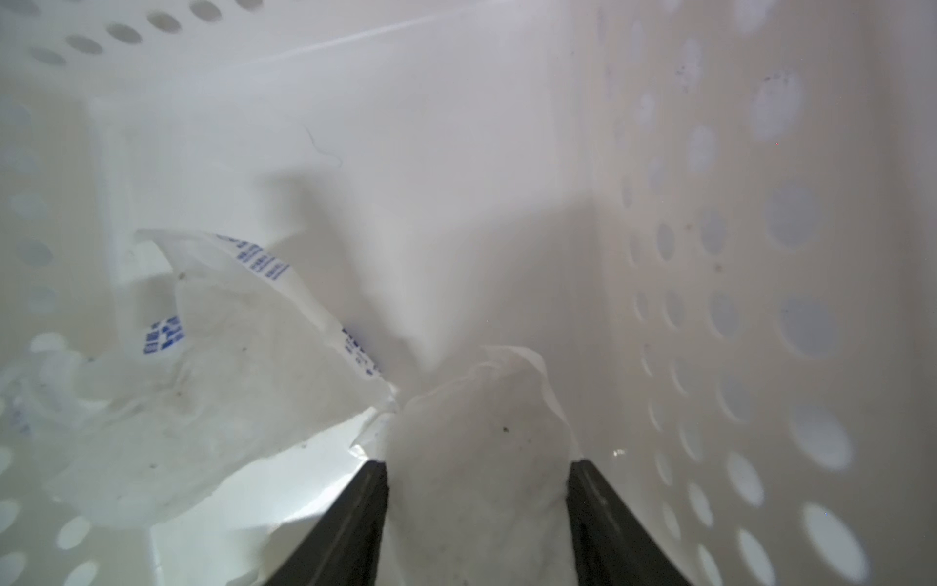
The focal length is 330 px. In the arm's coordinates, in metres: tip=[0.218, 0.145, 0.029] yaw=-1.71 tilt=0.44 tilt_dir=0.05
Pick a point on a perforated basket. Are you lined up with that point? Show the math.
Perforated basket: pixel (590, 137)
Where the gripper would land: (474, 478)
Offset right in the image ≈ 0.037 m
Offset up in the image ≈ 0.099 m
Image right, in the arm's axes = (cos(yaw), sin(yaw)) = (cos(-1.71), sin(-1.71)) = (-0.139, -0.990)
Image up, in the arm's axes = (-sin(yaw), cos(yaw)) = (0.990, -0.139)
Move = offset right × image right + offset up × image up = 0.037 × (-0.139, -0.990) + 0.099 × (0.990, -0.139) = (0.093, -0.050) m
Target = tip + move = (0.218, 0.145) + (0.093, -0.050) = (0.311, 0.095) m
Length of the move = √(0.093² + (-0.050)²) = 0.106 m
Lined up (within 0.02 m)? 0.106 ≥ 0.02, so no
